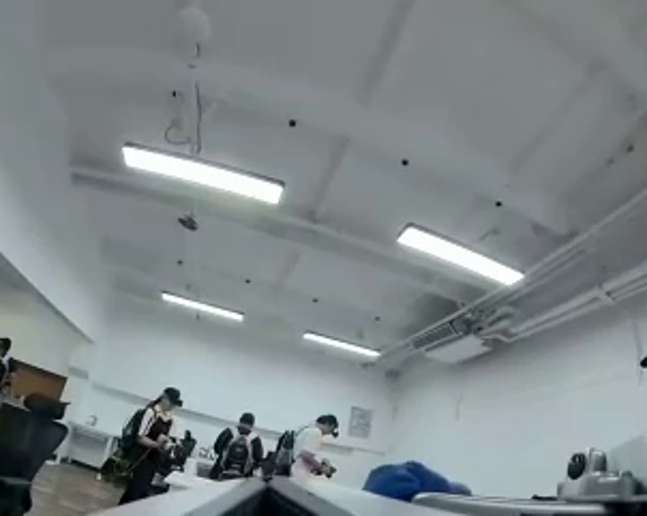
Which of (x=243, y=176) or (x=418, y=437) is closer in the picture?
(x=243, y=176)

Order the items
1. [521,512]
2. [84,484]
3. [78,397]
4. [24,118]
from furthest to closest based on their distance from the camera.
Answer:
[78,397] > [84,484] > [24,118] > [521,512]

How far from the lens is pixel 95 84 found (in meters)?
2.416

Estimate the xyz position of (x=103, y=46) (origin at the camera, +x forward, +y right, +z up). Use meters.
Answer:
(2.164, -1.709, 1.874)

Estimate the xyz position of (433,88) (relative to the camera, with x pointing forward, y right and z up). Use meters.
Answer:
(2.503, 0.886, 1.343)

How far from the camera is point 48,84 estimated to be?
2.220m

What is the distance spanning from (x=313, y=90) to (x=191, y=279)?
10.961ft

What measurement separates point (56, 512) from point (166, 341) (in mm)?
3275

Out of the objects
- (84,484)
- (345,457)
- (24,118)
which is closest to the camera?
(24,118)

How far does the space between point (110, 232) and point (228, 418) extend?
11.199 ft

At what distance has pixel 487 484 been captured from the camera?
10.325 feet

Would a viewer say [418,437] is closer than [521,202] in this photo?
No

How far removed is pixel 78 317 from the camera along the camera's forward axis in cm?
376.9

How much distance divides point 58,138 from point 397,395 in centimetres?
634.7

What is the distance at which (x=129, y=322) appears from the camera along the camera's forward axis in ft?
15.675

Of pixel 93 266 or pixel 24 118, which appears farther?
pixel 93 266

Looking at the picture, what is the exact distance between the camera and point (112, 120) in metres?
2.721

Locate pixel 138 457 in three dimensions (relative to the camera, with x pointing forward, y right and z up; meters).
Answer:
(2.323, -1.700, -1.834)

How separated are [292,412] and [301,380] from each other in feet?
1.880

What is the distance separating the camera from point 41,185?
2.530m

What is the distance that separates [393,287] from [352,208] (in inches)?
55.68

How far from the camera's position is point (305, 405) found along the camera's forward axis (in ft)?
16.674

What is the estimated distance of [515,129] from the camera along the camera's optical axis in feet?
8.676
